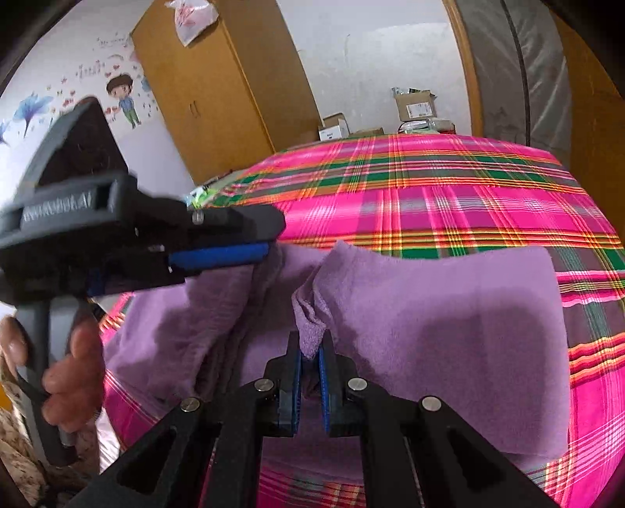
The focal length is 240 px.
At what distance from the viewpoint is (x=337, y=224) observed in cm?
27.6

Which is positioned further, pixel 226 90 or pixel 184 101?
pixel 184 101

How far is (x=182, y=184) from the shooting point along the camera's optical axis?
1.471 meters

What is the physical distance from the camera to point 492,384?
3.49 inches

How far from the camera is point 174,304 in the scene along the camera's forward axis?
0.694 ft

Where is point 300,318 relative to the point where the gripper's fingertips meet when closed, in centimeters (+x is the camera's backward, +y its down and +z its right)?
(-0.4, -1.2, -0.7)

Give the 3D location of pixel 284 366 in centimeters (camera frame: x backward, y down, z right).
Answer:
(-9.0, 3.7, -1.0)

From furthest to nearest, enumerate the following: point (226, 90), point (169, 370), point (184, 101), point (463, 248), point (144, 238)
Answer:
point (184, 101) → point (226, 90) → point (463, 248) → point (169, 370) → point (144, 238)

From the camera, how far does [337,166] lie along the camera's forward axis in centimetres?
42.3

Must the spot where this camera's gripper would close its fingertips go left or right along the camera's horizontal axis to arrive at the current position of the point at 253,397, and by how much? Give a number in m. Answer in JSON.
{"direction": "left", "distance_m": 0.020}

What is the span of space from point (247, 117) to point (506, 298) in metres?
1.237

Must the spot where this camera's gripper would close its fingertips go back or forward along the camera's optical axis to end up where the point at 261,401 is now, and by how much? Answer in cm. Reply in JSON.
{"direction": "back", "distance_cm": 5.7}

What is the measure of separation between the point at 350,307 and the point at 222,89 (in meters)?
1.273

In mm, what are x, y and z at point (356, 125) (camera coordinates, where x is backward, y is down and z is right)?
(-1284, -939, 293)

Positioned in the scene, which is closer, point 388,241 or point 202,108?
point 388,241

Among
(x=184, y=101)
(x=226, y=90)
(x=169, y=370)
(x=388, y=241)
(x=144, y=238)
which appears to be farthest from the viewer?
(x=184, y=101)

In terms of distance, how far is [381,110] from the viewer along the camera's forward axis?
3.714 ft

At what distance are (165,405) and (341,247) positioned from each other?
18.2 centimetres

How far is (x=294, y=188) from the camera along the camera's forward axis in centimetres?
39.6

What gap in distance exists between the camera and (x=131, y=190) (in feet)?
0.187

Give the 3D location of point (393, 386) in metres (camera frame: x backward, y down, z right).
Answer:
(-0.111, 0.059, 0.044)

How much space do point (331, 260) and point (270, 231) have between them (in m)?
0.073

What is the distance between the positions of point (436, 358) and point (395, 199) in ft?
0.731

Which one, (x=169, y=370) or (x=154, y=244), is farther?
(x=169, y=370)

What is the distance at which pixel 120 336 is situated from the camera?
0.712ft

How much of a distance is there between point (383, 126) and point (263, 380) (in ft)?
5.018

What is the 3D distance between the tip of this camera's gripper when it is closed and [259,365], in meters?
0.048
